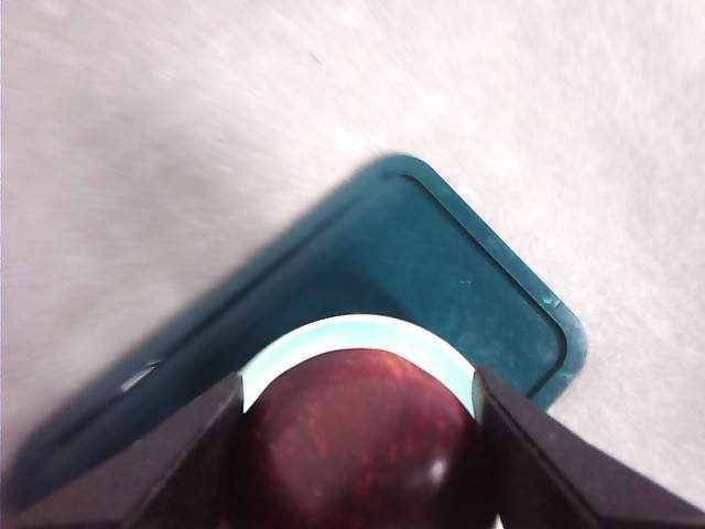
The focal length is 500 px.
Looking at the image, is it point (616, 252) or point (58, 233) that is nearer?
point (58, 233)

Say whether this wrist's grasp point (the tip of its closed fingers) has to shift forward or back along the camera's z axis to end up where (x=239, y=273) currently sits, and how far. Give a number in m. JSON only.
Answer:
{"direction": "forward", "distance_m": 0.140}

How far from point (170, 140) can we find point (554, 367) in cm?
24.6

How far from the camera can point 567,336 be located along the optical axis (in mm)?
277

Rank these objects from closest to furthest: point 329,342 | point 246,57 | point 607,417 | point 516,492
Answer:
point 516,492 < point 329,342 < point 607,417 < point 246,57

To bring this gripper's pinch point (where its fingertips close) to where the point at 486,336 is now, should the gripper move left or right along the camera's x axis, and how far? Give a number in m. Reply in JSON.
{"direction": "right", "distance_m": 0.067}

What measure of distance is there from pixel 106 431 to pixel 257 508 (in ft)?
0.565

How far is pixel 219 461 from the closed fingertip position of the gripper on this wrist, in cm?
3.7

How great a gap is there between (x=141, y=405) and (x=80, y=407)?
2.7 cm

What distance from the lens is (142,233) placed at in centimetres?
26.4

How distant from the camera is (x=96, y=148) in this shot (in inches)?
10.73

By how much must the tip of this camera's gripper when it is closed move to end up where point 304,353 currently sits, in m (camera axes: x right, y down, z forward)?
(-0.026, 0.010, 0.102)

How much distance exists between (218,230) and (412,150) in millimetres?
122

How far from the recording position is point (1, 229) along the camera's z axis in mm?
255

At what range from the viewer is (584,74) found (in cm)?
32.9

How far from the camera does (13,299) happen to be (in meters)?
0.247

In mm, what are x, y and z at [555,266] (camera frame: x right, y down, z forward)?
(113, 1, 292)

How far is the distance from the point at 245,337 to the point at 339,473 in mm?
171

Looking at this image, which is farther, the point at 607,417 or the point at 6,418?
the point at 607,417

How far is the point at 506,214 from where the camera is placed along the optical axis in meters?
0.296

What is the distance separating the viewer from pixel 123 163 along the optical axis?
27.2cm

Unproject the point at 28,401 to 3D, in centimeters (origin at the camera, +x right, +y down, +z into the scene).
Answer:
(-15.6, 6.4, 23.6)

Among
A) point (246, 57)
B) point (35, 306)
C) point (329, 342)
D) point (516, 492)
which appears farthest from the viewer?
point (246, 57)

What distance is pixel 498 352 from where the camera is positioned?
0.892ft

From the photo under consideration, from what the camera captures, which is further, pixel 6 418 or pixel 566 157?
pixel 566 157

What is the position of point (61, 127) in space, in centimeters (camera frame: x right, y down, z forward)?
(-16.3, -7.5, 27.3)

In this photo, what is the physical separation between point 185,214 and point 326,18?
15.2 centimetres
